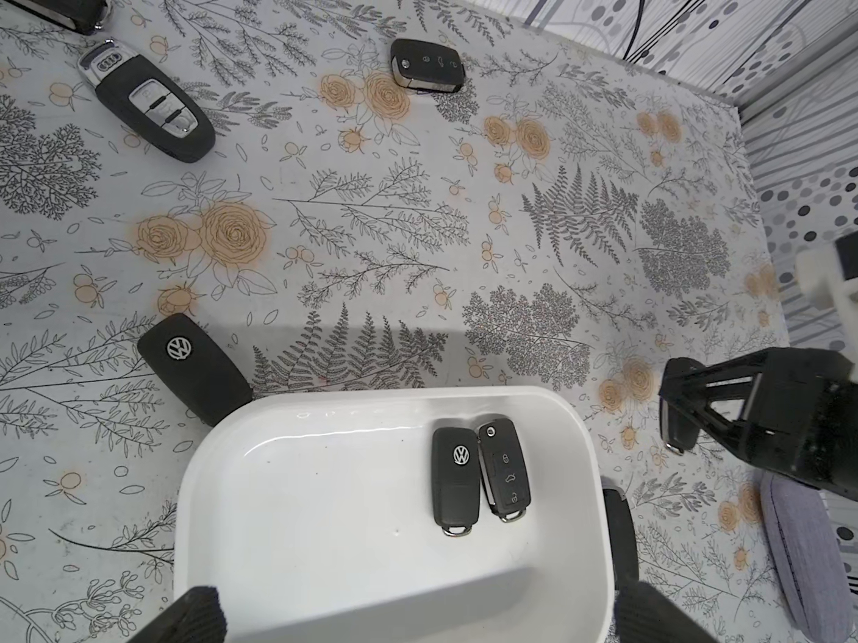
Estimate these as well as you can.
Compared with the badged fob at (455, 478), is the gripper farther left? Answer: Yes
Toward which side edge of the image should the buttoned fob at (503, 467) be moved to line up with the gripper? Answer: Left
